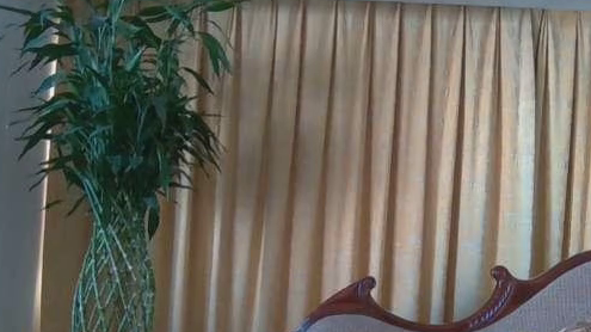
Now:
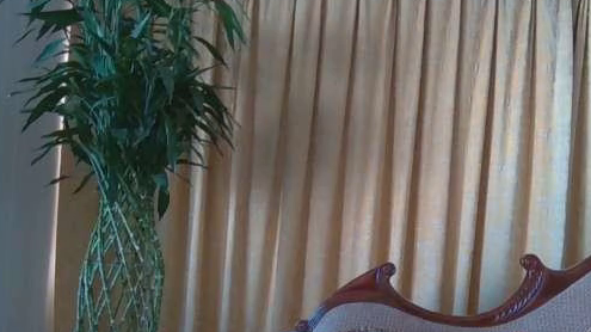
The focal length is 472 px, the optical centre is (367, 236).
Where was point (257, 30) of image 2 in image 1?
[240, 59]
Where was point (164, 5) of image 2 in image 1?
[153, 38]
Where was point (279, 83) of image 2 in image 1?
[262, 107]
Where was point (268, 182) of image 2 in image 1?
[252, 201]
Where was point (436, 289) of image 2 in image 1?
[414, 300]
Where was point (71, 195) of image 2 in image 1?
[63, 218]
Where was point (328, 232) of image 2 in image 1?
[311, 248]
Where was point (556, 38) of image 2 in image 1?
[519, 66]
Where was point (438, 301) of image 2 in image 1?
[416, 311]
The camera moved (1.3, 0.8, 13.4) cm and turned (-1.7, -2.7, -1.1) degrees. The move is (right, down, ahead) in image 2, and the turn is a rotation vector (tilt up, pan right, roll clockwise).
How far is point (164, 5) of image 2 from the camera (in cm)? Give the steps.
Same point in image 1: (153, 38)
Lens distortion: small
Without the rotation = (153, 38) rotated by (1.7, 2.7, 1.1) degrees = (181, 22)
Parallax in x = 181 − 164 = 17 px
Pixels from centre = 181 − 367 = -186 px
Depth = (focal length × move right − pixels from centre × move ahead) ÷ parallax = (472 × 1.3 − (-186) × 13.4) ÷ 17 = (613.6 − (-2492.4)) ÷ 17 = 3106 ÷ 17 = 182.7 cm
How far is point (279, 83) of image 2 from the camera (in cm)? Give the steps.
Same point in image 1: (262, 107)
Lens distortion: small
Without the rotation = (262, 107) rotated by (1.7, 2.7, 1.1) degrees = (287, 91)
Parallax in x = 287 − 279 = 8 px, too small to triangulate
Depth ≈ 244.6 cm
